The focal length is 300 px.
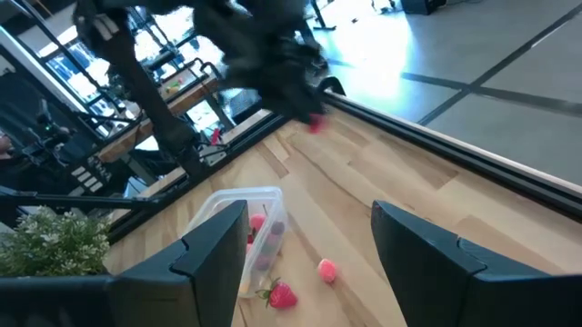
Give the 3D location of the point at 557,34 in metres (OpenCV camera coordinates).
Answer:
(1.660, -0.805, 1.821)

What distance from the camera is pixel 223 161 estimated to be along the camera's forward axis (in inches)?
29.64

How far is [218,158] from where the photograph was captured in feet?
2.490

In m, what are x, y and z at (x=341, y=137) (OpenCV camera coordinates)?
(0.105, -0.054, 0.599)

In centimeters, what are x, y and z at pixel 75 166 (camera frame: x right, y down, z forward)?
(-124.3, 1.4, 171.5)

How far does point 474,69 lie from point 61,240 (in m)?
2.300

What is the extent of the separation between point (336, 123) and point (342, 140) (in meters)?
0.074

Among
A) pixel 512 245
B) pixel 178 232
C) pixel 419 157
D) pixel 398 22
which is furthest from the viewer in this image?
pixel 398 22

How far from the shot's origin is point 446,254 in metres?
0.067

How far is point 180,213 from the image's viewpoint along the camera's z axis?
687 millimetres

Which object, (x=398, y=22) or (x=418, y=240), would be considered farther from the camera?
(x=398, y=22)

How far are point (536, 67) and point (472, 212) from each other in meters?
1.906

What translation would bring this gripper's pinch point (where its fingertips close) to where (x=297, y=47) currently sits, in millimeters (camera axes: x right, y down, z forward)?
(-1, -143, 208)

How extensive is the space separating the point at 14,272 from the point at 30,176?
1677mm

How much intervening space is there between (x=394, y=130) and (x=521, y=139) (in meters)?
1.254

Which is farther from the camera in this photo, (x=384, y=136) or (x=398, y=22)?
(x=398, y=22)

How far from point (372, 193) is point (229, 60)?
27.8cm

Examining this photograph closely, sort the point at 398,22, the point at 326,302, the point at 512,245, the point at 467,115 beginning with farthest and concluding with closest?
the point at 398,22
the point at 467,115
the point at 326,302
the point at 512,245

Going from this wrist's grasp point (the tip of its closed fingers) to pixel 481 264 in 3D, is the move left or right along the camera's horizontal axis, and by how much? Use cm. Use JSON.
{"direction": "right", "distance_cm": 3.0}

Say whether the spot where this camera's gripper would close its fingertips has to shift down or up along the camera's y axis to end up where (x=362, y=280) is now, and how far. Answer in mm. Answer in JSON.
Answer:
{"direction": "down", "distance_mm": 119}

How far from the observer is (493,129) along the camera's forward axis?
4.950ft

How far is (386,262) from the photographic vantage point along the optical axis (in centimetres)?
9.5

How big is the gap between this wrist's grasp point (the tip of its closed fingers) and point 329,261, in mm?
289

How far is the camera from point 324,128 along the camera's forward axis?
25.93 inches

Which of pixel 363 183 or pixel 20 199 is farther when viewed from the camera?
pixel 20 199

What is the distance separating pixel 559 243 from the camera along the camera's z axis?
0.284 metres

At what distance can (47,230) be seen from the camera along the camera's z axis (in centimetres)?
45.3
